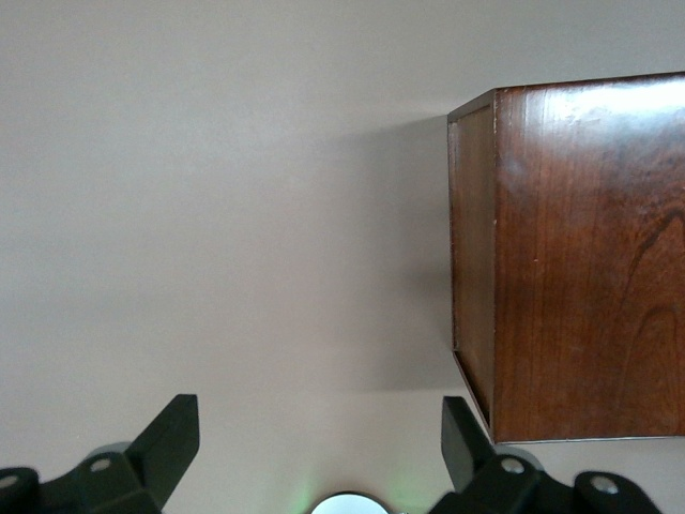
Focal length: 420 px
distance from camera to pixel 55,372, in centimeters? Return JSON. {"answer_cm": 67}
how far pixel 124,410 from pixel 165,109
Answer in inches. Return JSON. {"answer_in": 19}
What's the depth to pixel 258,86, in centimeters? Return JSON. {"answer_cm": 56}
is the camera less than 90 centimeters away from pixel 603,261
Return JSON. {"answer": true}
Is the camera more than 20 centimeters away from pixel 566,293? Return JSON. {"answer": true}
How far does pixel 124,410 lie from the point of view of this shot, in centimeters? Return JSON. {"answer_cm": 68}
